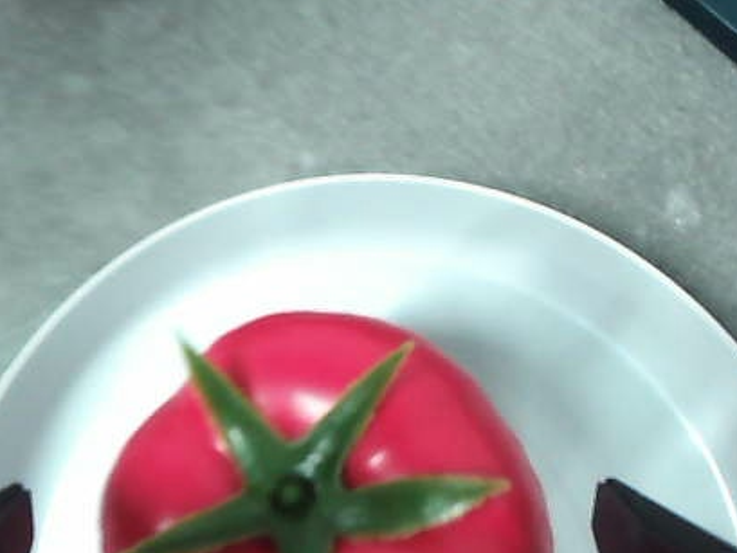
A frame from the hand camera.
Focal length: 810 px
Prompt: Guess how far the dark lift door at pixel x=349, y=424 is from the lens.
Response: There isn't a dark lift door in this view.

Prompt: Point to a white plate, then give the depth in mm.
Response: x=622, y=353, 178 millimeters

